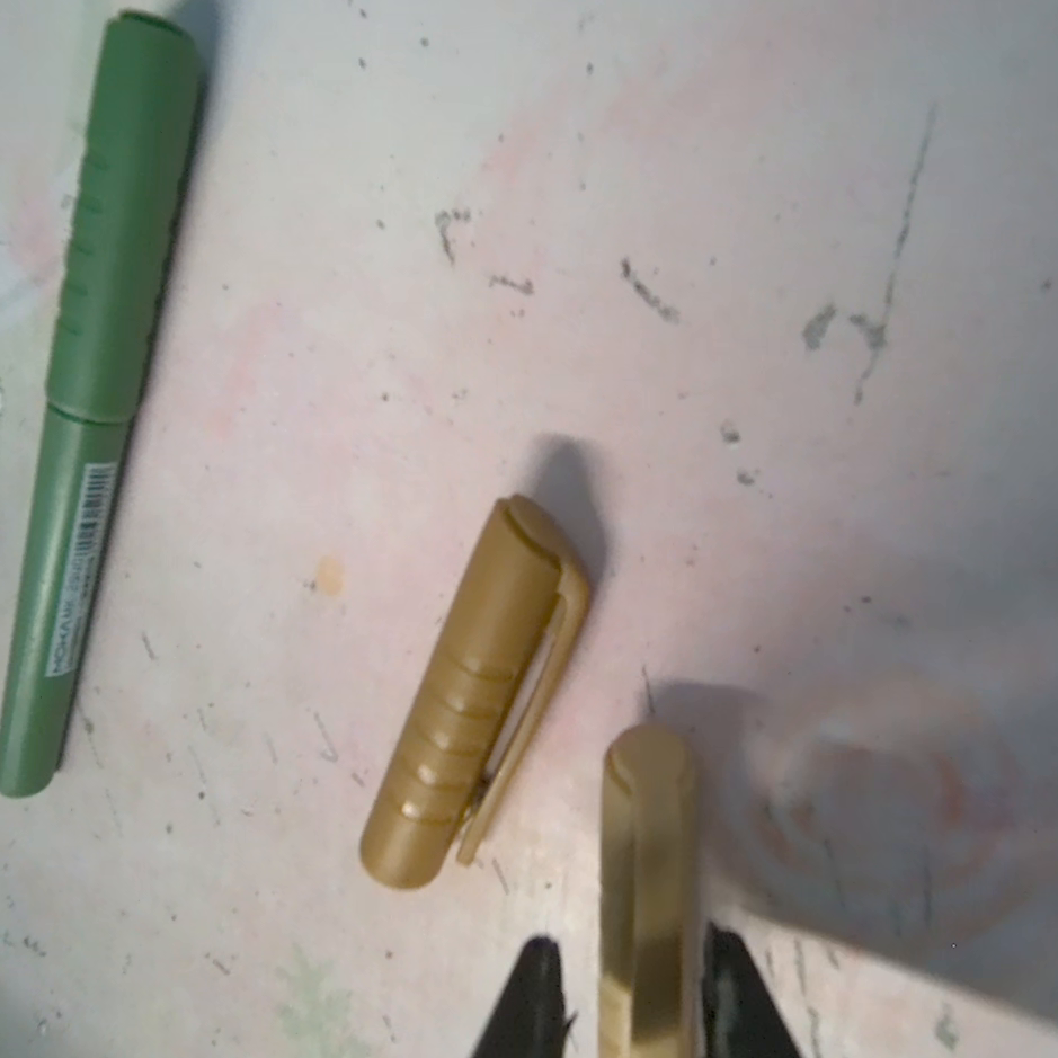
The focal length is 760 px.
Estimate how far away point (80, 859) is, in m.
0.162
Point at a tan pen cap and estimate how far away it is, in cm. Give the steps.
Position in the image: (517, 610)
Opposite edges: (408, 887), (553, 522)
Size in pixels = √((553 - 408)² + (887 - 522)²) = 393 px
True size ≈ 5.7 cm
Distance from the camera = focal length · true size / size in pixels = 760 · 5.7 / 393 = 11.0 cm
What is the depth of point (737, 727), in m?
0.102
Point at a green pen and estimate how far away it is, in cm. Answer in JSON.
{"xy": [149, 74], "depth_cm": 11.1}
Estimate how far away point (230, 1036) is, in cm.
15.2
